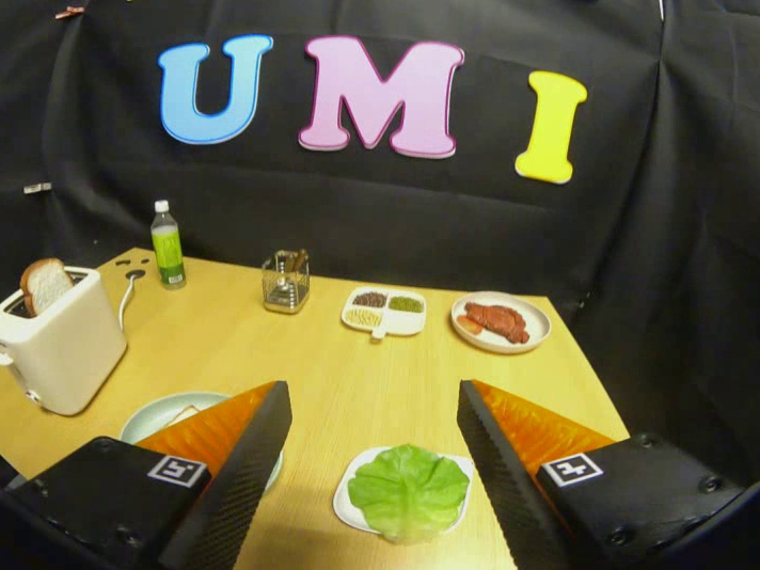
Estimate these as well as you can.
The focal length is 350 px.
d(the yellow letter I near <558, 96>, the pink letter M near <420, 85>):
33 centimeters
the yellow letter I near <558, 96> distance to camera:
68 centimeters
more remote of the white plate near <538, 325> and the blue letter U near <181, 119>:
the blue letter U
